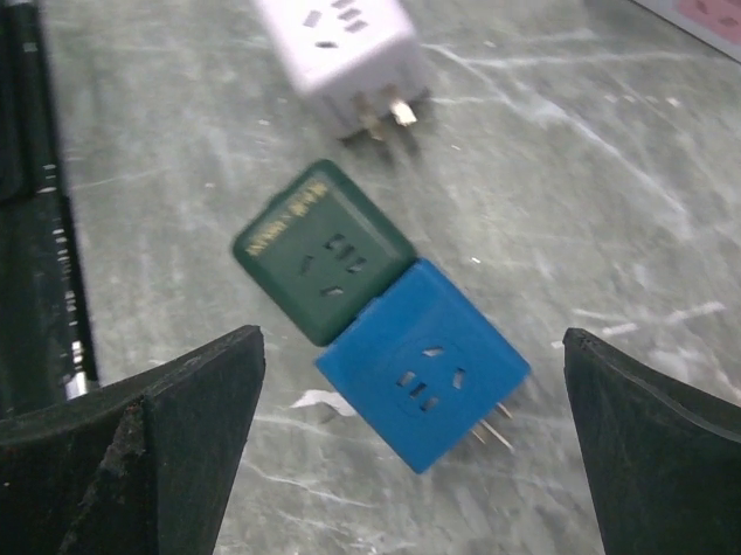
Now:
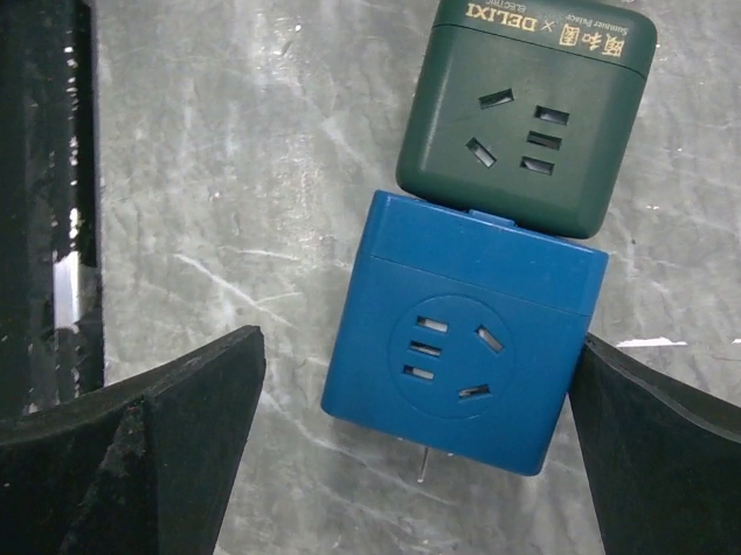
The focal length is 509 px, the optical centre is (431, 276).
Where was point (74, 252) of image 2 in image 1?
[80, 373]
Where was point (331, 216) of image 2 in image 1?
[253, 312]
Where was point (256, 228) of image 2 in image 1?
[203, 330]
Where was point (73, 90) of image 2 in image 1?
[65, 258]
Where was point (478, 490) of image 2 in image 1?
[390, 492]
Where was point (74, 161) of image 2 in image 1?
[71, 308]
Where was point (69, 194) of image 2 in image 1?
[71, 332]
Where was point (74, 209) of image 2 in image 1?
[76, 342]
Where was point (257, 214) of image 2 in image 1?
[202, 320]
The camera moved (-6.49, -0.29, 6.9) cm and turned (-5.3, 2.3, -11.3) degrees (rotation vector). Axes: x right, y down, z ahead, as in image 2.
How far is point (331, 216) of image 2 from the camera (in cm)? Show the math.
Same point in image 1: (253, 312)
Lens distortion: small
Without the rotation = (253, 312) rotated by (5.3, -2.3, 11.3) degrees = (231, 227)
Shift in x = 231 − 331 = -100 px
Pixels from centre = 231 − 431 = -200 px
Depth = (focal length × move right − pixels from centre × move ahead) ÷ shift = (509 × (-6.49) − (-200) × 6.9) ÷ (-100) = (-3303.41 − (-1380)) ÷ (-100) = -1923.41 ÷ (-100) = 19.2 cm
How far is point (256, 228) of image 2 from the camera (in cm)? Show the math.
Same point in image 1: (203, 330)
Lens distortion: small
Without the rotation = (203, 330) rotated by (5.3, -2.3, 11.3) degrees = (177, 235)
Shift in x = 177 − 256 = -79 px
Pixels from centre = 177 − 431 = -254 px
Depth = (focal length × move right − pixels from centre × move ahead) ÷ shift = (509 × (-6.49) − (-254) × 6.9) ÷ (-79) = (-3303.41 − (-1752.6)) ÷ (-79) = -1550.81 ÷ (-79) = 19.6 cm
